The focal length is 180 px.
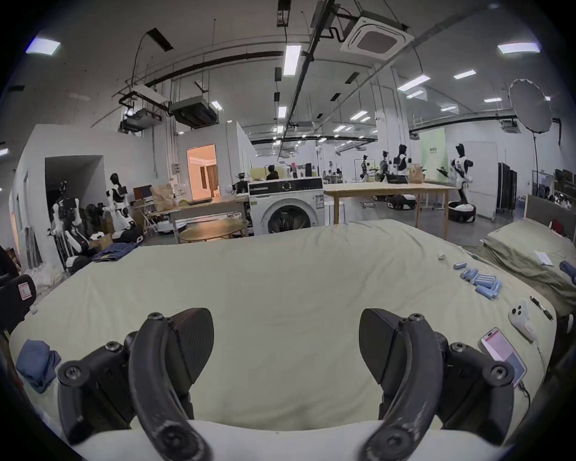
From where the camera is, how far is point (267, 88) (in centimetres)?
620.0

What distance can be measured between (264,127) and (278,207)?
7.845 meters

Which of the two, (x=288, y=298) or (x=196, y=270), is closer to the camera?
(x=288, y=298)

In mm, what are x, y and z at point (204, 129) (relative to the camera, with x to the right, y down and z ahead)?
(-2963, -3593, 5167)

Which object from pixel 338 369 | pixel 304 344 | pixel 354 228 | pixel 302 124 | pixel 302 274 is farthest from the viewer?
pixel 302 124

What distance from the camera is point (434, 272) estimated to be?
421 millimetres

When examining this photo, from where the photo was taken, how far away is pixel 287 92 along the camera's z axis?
6.644 metres

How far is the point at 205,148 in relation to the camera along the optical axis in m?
5.494

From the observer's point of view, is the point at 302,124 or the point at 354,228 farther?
the point at 302,124

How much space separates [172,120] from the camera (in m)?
4.611

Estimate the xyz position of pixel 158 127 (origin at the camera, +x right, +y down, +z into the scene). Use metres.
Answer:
(-4.382, -3.496, 4.260)

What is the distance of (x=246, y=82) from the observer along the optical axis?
5.481 m

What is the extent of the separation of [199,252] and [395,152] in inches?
265.72

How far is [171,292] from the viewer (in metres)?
0.454

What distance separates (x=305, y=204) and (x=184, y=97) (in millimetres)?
7019

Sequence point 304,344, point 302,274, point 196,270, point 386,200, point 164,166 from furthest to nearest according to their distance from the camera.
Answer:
point 164,166 → point 386,200 → point 196,270 → point 302,274 → point 304,344

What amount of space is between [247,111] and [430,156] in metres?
7.708

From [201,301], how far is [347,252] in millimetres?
518

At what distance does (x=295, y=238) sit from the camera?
84.3 cm

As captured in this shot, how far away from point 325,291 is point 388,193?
51.92 inches

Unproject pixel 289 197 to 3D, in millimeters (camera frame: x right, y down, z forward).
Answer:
(12, -253, 1330)

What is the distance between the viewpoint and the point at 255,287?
1.578 ft
